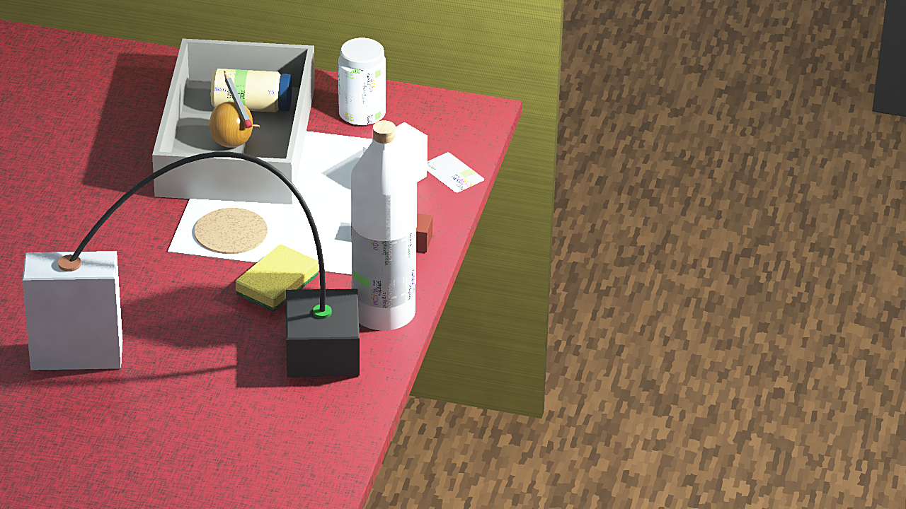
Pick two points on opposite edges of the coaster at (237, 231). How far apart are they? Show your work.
Real span ≈ 10.3 cm
Opposite edges: (195, 231), (267, 231)
Span in pixels = 267 - 195 = 72 px
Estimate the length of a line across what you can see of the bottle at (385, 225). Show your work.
Real span ≈ 8.6 cm
Opposite edges: (351, 225), (415, 225)
Span in pixels = 415 - 351 = 64 px
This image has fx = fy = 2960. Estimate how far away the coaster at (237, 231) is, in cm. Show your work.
Distance from the camera = focal length × real span / span in pixels = 2960 × 10.3 / 72 = 423.4 cm
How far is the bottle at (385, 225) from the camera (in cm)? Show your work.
Distance from the camera = focal length × real span / span in pixels = 2960 × 8.6 / 64 = 397.8 cm
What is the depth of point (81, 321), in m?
3.93
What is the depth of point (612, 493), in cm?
503.5
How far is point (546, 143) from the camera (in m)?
4.82
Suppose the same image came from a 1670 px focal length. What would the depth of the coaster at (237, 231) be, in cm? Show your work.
Distance from the camera = focal length × real span / span in pixels = 1670 × 10.3 / 72 = 238.9 cm
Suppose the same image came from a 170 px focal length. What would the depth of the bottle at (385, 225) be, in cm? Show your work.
Distance from the camera = focal length × real span / span in pixels = 170 × 8.6 / 64 = 22.8 cm
